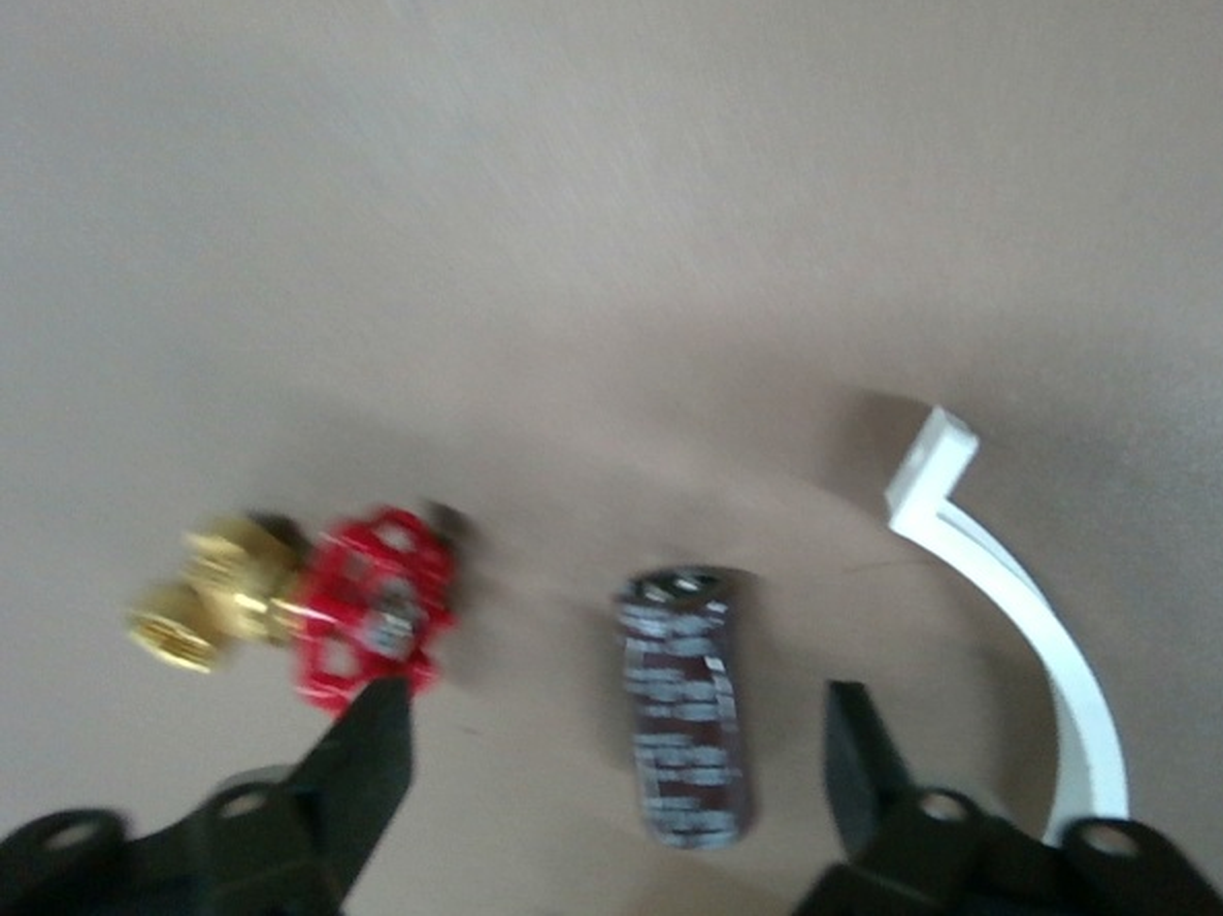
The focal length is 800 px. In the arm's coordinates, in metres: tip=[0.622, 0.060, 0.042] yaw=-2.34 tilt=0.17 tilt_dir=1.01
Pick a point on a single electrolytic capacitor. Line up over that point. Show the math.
Single electrolytic capacitor: at (683, 704)
Spot straight below the gripper: (634, 692)
Error right in the picture: about 0.011 m
Error up in the picture: about -0.002 m
Picture right, in the arm's axes = (cos(yaw), sin(yaw)) = (cos(-2.34), sin(-2.34)) = (-0.696, -0.718)
Picture up, in the arm's axes = (-sin(yaw), cos(yaw)) = (0.718, -0.696)
Move = error right * picture right + error up * picture up = 0.011 * (-0.696, -0.718) + (-0.002) * (0.718, -0.696) = (-0.009, -0.007) m
Goal = tip + move = (0.622, 0.060) + (-0.009, -0.007) = (0.613, 0.053) m
Length of the move = sqrt((-0.009)^2 + (-0.007)^2) = 0.011 m
Lined up before the move (within 0.02 m)? 0.011 < 0.02, so yes
